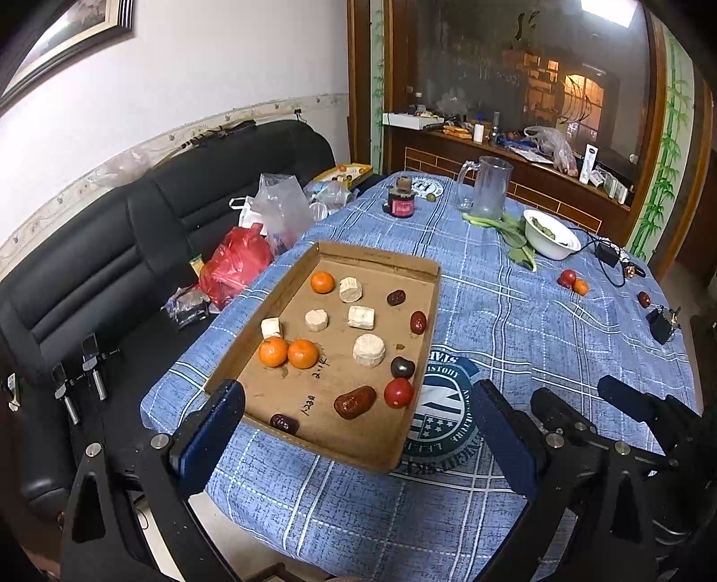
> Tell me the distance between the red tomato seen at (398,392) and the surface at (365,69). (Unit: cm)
161.3
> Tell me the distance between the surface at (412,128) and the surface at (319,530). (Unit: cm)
133.7
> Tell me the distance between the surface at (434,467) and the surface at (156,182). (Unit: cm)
117.3
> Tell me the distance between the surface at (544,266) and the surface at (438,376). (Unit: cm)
35.6
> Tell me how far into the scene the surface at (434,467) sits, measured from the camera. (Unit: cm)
22.7
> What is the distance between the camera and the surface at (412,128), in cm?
104.4
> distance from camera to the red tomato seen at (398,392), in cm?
26.2
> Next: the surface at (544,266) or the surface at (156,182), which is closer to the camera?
surface at (544,266)
